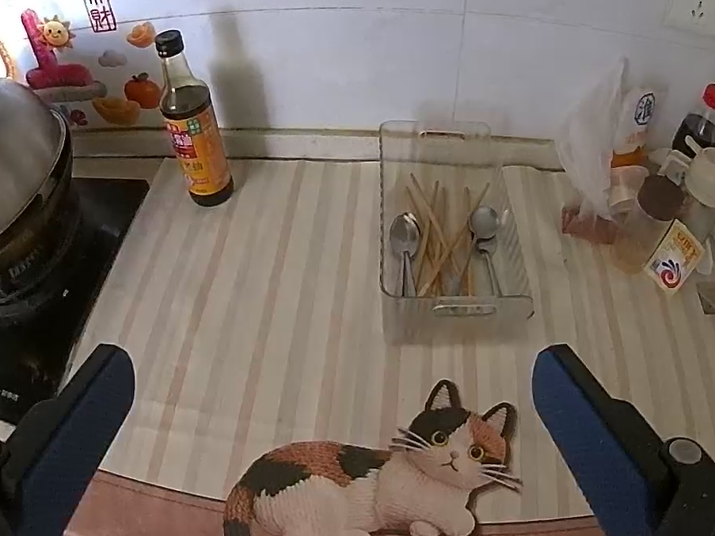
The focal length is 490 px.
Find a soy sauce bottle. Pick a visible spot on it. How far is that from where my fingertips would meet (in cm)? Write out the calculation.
Where the fingertips would meet: at (330, 332), depth ≈ 13.1 cm
Soy sauce bottle: at (188, 98), depth ≈ 54.3 cm
Ahead = object depth - fingertip depth = 54.3 - 13.1 = 41.2 cm
Right of the fingertips ≈ -16.7 cm
Down from the fingertips ≈ -16.0 cm
Distance = √(ahead² + right² + down²) = √(41.2² + (-16.7)² + (-16.0)²) = 47.2 cm
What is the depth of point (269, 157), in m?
0.711
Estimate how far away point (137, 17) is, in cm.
57.1
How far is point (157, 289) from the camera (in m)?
0.563
